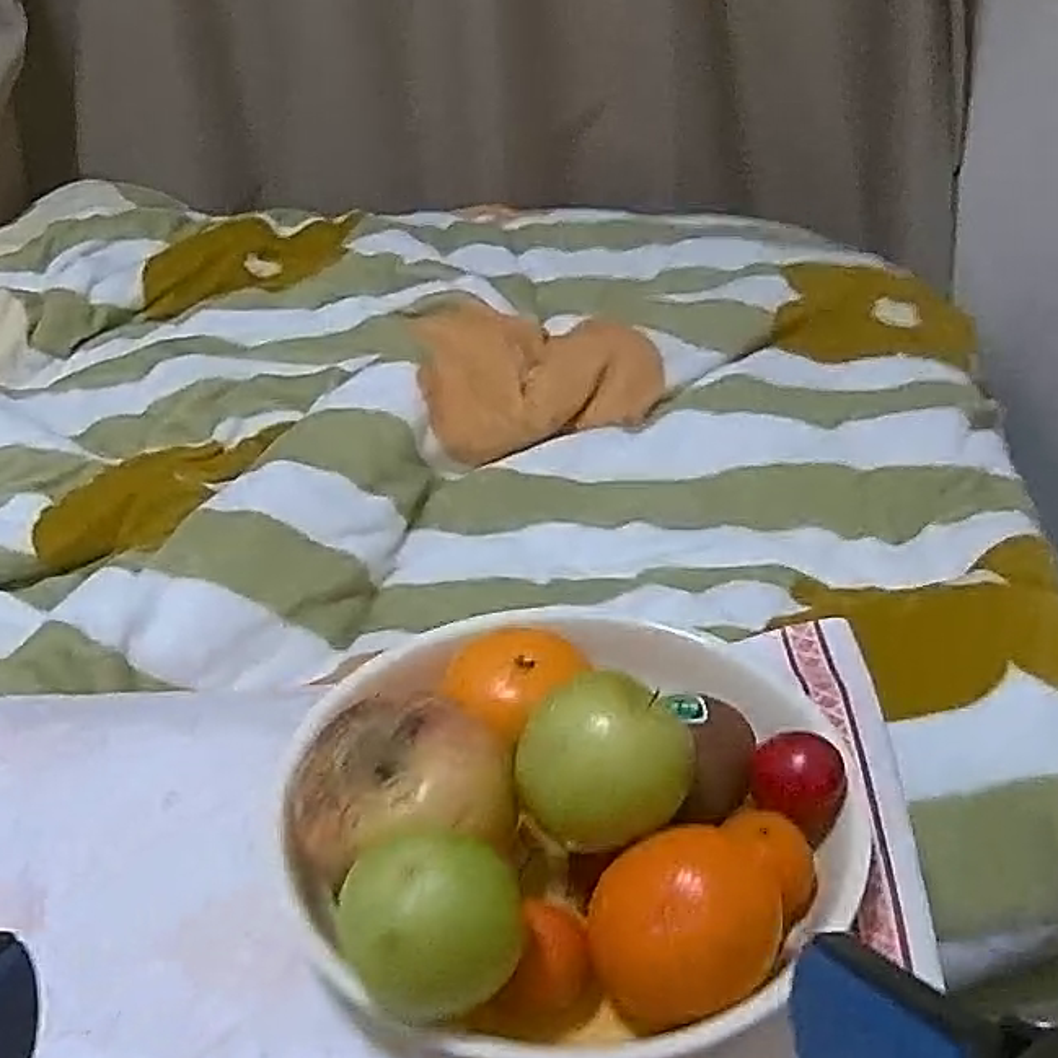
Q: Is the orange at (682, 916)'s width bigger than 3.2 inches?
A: no
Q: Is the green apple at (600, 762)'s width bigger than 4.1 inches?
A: no
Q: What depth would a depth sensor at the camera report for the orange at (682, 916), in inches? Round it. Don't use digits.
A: thirteen inches
